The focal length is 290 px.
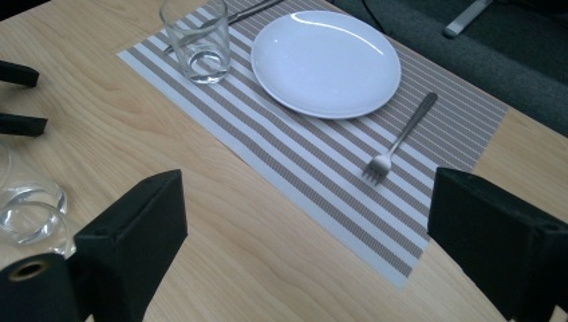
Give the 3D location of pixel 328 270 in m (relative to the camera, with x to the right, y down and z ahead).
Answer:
(0.043, 0.104, 0.277)

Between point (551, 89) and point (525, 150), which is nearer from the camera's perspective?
point (525, 150)

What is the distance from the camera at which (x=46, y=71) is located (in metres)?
0.373

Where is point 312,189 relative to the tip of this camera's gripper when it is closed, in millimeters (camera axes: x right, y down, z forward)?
(23, 25, 204)

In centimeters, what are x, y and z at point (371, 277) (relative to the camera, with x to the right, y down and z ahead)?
(8.4, 11.1, 27.6)

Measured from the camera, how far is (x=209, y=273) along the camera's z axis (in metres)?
0.270

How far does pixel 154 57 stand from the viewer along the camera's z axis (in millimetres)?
397

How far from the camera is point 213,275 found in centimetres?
26.9

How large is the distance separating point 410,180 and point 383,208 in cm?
5.0

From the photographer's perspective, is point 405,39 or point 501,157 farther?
point 405,39

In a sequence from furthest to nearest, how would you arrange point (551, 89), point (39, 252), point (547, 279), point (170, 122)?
point (551, 89)
point (170, 122)
point (39, 252)
point (547, 279)

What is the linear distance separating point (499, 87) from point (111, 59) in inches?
62.26

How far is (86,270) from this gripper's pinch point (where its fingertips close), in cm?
7.4

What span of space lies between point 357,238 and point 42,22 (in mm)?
519

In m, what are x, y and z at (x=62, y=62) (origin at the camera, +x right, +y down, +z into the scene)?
(-0.293, -0.130, 0.383)

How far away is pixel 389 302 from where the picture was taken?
0.875 feet

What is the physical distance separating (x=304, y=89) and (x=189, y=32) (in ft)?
0.502

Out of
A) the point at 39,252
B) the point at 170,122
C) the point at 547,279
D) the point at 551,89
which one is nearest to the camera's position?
the point at 547,279

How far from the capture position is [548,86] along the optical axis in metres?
1.373

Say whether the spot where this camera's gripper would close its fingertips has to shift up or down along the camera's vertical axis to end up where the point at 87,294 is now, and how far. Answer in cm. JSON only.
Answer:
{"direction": "down", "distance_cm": 2.1}

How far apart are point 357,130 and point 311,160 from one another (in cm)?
7.3

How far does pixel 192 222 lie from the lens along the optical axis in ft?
0.956

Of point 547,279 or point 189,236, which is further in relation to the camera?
point 189,236

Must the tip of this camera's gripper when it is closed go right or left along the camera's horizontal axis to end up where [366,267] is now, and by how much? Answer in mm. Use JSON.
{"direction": "right", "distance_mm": 71}

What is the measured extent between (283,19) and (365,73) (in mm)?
145

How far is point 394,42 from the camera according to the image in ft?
1.448

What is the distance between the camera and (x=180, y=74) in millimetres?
385
